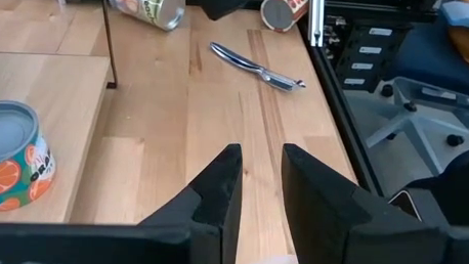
Question: What's the approach distance from the fingertips to the vegetable peeler near (257,66)?
[A] 30.5 inches [B] 7.1 inches [C] 14.8 inches
Answer: C

